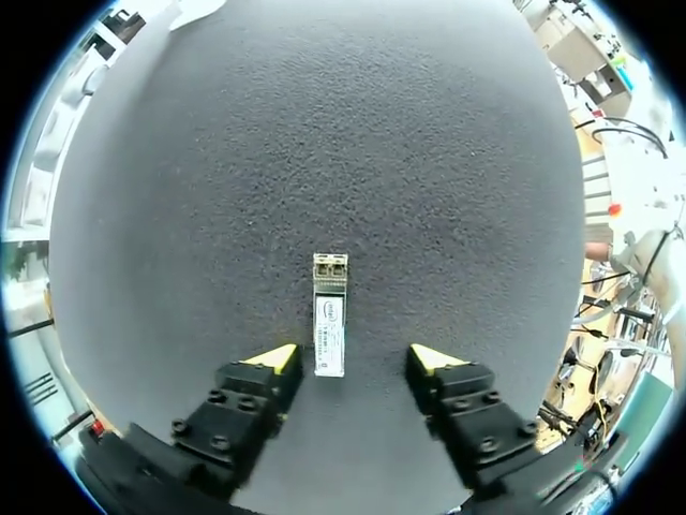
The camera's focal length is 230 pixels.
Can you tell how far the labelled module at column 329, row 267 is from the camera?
3.5 in
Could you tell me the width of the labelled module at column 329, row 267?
0.5 in
